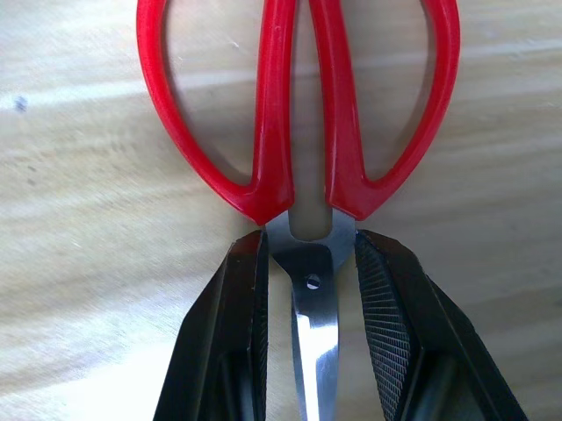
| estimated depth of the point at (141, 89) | 100 mm |
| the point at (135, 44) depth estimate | 98 mm |
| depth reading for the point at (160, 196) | 102 mm |
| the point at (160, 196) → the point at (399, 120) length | 76 mm |
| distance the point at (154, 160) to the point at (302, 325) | 66 mm |
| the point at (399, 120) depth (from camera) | 106 mm |
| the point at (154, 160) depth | 101 mm |
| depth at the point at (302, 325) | 104 mm |
